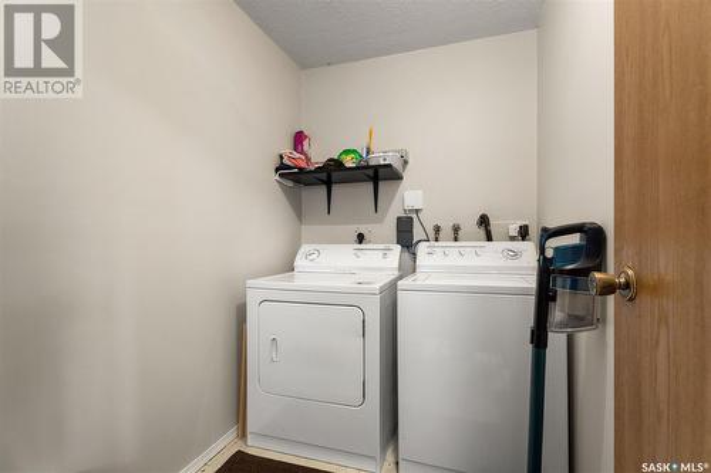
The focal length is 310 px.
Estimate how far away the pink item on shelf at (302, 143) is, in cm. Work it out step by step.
Opposite edges: (303, 130), (304, 156)
Actual size ≈ 20.9 cm
Size in the image = √((304 - 303)² + (156 - 130)²) = 26 px
Distance from the camera = focal length × actual size / size in the image = 310 × 20.9 / 26 = 249.2 cm
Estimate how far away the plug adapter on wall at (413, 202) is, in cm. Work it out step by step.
Opposite edges: (414, 189), (414, 212)
Actual size ≈ 16.6 cm
Size in the image = 212 - 189 = 23 px
Distance from the camera = focal length × actual size / size in the image = 310 × 16.6 / 23 = 223.7 cm
